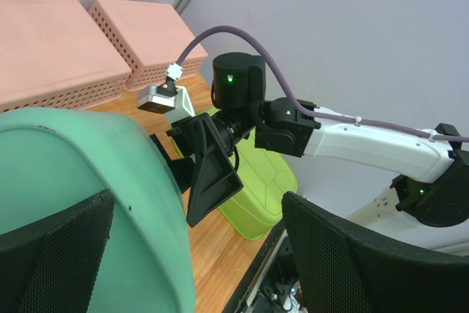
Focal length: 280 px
Relative to the gripper, is the large container located at (13, 55) on the left? yep
how far is the large container located at (13, 55) in front of gripper along the direction its pointing
Measure in millimetres. Just the number. 306
Estimate how far the teal container located at (28, 162) sits to the left or right of the gripper tips. Measure in millimetres. Just the number. Positive means right. -84
Where along the depth axis is the teal container located at (28, 162), counting from the camera? Measure in millimetres. Just the number. 139
